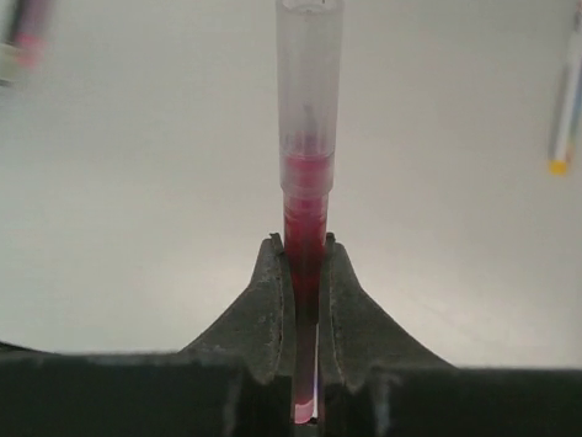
i need the depth for the point at (4, 67)
Measure in cm. Roughly is fine. Just the number.
38

What's farther from the viewpoint: the point at (338, 356) or the point at (347, 188)?
point at (347, 188)

Is the point at (177, 278) less than 80 cm from the camera? (Y/N)
Y.

Determine whether the point at (538, 378) is positioned farther from the camera than the point at (227, 181). (Y/N)
N.

Tell me how far into the scene the point at (65, 329) sits, measured from the camera. Measure in cm. Roughly is fine. Just the number.
41

Estimate, in the real 3D scene, the distance from the point at (538, 378) to the point at (65, 329). Measure in cm. Roughly is fine. Just the number.
43

